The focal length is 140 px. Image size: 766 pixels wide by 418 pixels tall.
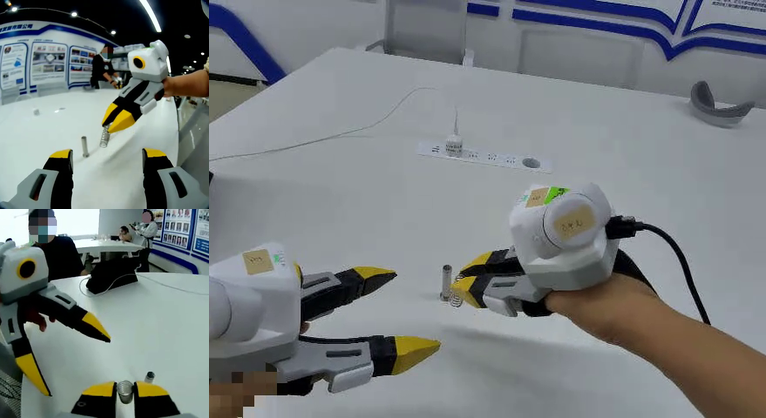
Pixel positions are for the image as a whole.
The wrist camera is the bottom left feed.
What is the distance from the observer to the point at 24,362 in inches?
4.55

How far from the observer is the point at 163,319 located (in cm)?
34.9

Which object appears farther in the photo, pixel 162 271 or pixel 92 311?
pixel 162 271

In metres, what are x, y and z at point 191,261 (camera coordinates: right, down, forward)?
(1.727, -1.095, 2.232)

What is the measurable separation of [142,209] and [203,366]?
4982 mm

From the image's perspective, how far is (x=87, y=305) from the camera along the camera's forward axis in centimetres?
42.0

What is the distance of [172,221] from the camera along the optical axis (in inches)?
94.72

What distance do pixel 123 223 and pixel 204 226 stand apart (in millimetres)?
2747

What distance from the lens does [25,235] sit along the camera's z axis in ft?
10.708

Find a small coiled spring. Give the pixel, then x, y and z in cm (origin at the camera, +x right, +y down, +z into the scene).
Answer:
[125, 391], at (1.7, 7.2, 11.0)

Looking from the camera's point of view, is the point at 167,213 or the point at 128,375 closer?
the point at 128,375

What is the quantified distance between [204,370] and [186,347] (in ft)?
0.231

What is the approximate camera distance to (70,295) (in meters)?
0.476

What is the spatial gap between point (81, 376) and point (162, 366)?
0.497ft

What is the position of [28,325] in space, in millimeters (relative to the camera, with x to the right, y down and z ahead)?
(-215, 30, 342)

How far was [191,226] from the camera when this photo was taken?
6.273ft

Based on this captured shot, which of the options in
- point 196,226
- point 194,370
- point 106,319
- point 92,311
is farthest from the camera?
point 196,226

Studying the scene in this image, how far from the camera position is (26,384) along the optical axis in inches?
7.82
